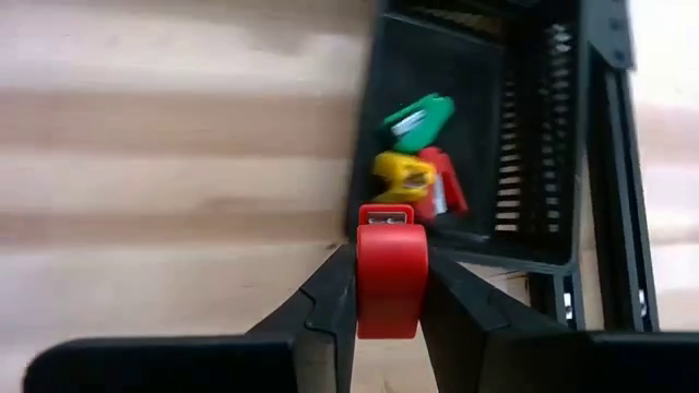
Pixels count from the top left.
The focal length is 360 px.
(1) Say how far the small red stapler near (390, 286) is from the black basket near (480, 142).
Solution: Roughly 157mm.
(2) Quick question, how long is the small red stapler?
Solution: Roughly 37mm.
(3) Before the grasp: does the small red stapler fit within a 30mm grip aperture? Yes or no?
Solution: Yes.
